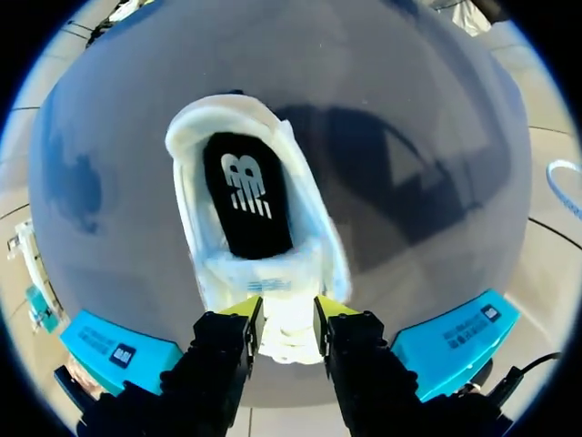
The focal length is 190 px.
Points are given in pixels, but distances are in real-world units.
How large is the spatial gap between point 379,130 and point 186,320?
364mm

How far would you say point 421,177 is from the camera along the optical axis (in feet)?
0.629

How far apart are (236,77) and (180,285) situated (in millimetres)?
261

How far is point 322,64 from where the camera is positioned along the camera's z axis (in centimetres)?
15.2

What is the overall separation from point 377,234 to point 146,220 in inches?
11.12

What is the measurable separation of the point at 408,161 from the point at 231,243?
0.212 meters

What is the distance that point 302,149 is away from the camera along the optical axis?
0.180m

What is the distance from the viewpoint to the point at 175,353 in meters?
0.241

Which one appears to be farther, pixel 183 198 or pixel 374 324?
pixel 183 198

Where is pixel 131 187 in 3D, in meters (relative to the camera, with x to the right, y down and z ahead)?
(-0.199, -0.045, 0.179)

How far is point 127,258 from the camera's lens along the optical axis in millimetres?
205

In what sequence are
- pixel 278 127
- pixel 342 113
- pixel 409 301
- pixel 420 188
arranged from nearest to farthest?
pixel 278 127 → pixel 342 113 → pixel 420 188 → pixel 409 301

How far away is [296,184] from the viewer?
4.23 inches

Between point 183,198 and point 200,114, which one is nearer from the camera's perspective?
point 200,114

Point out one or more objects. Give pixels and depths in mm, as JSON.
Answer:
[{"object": "white logo", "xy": [248, 187], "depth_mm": 148}]

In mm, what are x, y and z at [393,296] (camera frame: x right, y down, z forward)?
(153, 108, 239)

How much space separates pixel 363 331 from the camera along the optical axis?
0.074 meters

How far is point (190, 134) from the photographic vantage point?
71 mm
